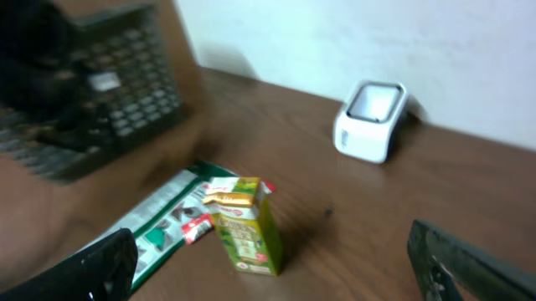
The small yellow-green carton at [235, 201] lies ahead of the gripper tips, along the gripper axis, by 5.5 in.
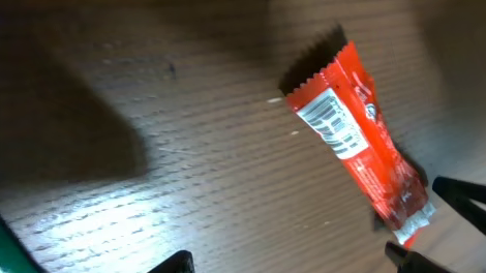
The red packet at [331, 97] lies ahead of the gripper tips, along the gripper axis, by 2.0 in.
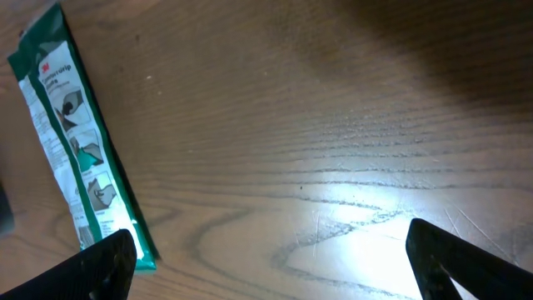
The green packet at [45, 62] lies ahead of the gripper tips, along the gripper axis, by 9.3 in.
